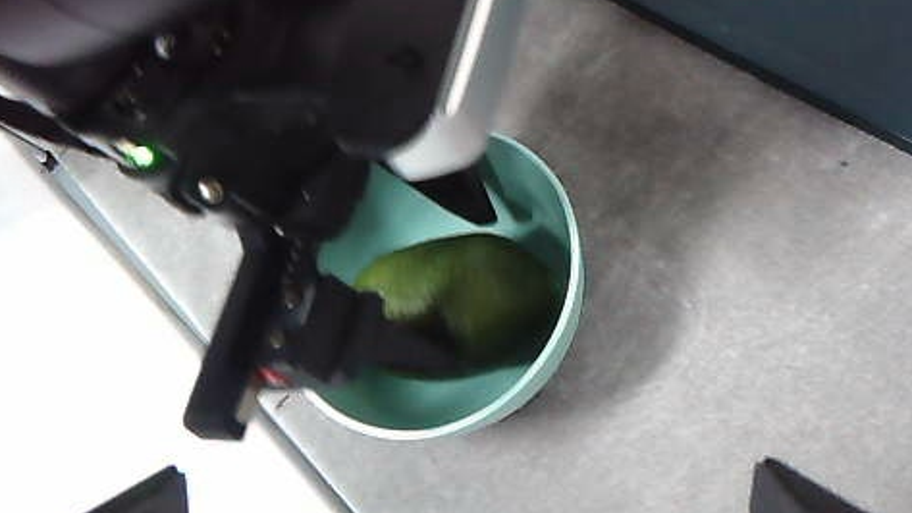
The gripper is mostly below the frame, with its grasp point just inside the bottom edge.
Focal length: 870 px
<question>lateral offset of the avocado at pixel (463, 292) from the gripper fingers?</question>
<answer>Left: 0.3 cm.</answer>
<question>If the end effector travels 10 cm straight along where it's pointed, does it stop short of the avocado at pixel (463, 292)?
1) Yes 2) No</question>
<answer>1</answer>
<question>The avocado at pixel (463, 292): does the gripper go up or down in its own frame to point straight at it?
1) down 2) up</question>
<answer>1</answer>
